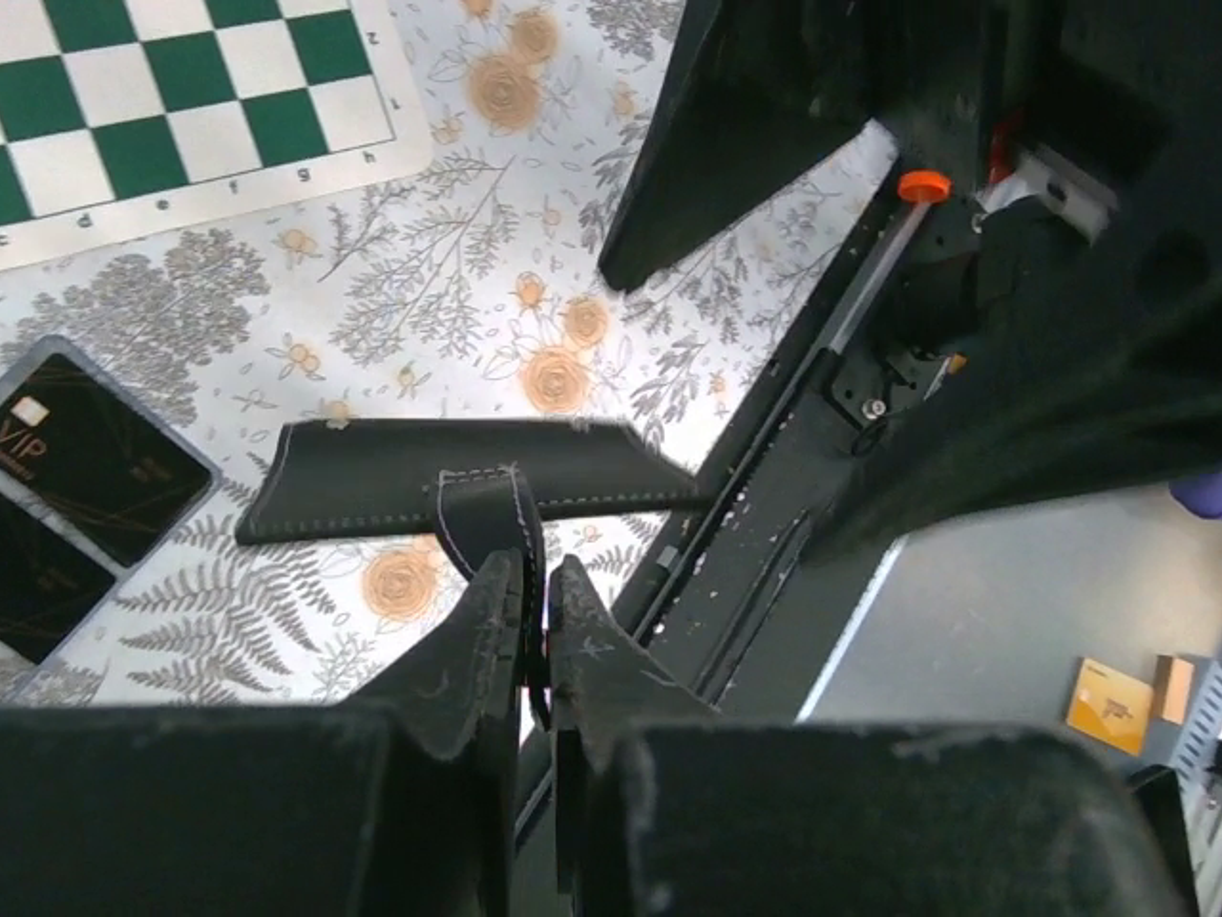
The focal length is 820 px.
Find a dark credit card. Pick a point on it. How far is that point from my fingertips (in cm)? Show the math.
Where the fingertips would meet: pixel (534, 571), depth ≈ 14.9 cm
Dark credit card: pixel (79, 447), depth ≈ 35.8 cm
Ahead = object depth - fingertip depth = 35.8 - 14.9 = 20.9 cm
Right of the fingertips ≈ -20.3 cm
Down from the fingertips ≈ -2.7 cm
Total distance = sqrt(ahead^2 + right^2 + down^2) = sqrt(20.9^2 + (-20.3)^2 + (-2.7)^2) = 29.3 cm
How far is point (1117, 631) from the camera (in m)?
0.650
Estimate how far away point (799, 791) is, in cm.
3.2
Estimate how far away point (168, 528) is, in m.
0.371
